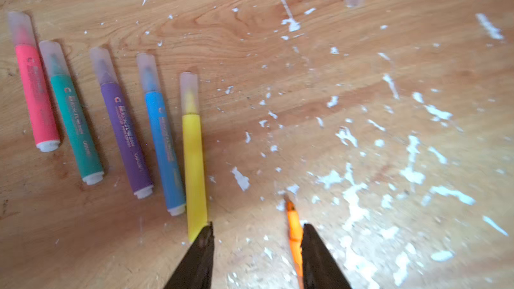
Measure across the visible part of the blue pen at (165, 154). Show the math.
Actual span ≈ 13.6 cm
Edge pixels: (145, 53), (178, 215)
Span in pixels = sqrt((178 - 145)^2 + (215 - 53)^2) = 165 px
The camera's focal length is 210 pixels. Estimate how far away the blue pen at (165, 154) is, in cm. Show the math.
Distance from the camera = focal length * actual span / span in pixels = 210 * 13.6 / 165 = 17.3 cm
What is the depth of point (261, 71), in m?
0.198
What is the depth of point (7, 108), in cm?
20.7
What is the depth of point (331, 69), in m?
0.194
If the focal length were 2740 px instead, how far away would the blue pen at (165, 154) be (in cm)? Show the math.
Distance from the camera = focal length * actual span / span in pixels = 2740 * 13.6 / 165 = 225.8 cm
